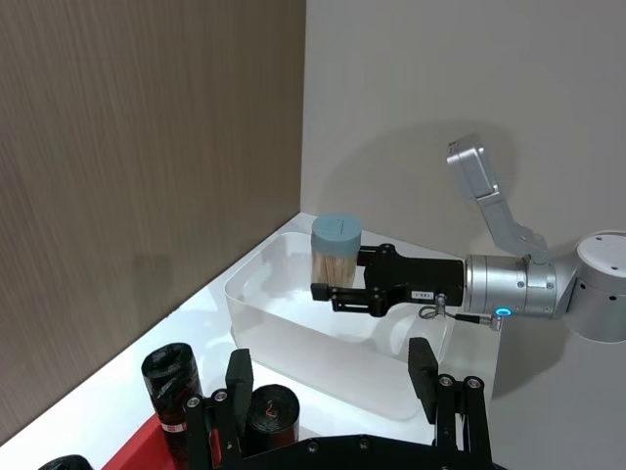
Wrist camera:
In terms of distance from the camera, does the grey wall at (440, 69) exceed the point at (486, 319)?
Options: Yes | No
Yes
